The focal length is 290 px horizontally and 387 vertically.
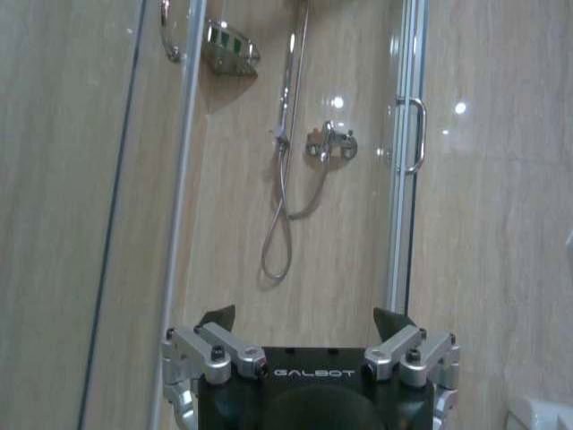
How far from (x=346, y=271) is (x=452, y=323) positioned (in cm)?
37.6

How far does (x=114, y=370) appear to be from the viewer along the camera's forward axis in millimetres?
391

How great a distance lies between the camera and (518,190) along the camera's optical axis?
1.038 metres

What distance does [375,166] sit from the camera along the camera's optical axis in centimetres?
114.2

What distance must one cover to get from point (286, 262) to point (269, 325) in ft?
0.633

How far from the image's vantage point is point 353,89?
1209 mm

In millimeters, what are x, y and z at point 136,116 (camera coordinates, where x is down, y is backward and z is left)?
(-111, -423, 228)

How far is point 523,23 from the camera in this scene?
1.105m

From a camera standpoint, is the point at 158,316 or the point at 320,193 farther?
the point at 320,193

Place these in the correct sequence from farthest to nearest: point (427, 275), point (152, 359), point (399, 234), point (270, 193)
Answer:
point (270, 193) > point (427, 275) > point (399, 234) > point (152, 359)

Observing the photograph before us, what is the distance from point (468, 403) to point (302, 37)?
1230mm

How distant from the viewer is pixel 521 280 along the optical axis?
3.261 ft

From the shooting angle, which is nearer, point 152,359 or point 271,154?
point 152,359

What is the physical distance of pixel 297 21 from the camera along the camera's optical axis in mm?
1287

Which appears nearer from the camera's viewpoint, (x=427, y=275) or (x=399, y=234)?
(x=399, y=234)

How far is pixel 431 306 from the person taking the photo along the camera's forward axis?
1032mm

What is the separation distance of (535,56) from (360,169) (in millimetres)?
707

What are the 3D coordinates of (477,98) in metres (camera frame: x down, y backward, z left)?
(-0.336, -1.106, -0.704)

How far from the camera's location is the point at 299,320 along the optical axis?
3.635 ft

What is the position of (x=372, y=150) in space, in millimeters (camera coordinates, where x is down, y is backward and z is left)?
(-197, -1157, -316)

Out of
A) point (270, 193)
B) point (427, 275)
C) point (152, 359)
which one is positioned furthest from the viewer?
point (270, 193)

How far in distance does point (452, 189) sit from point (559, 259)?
370 mm

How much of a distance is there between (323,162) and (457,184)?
0.500 metres
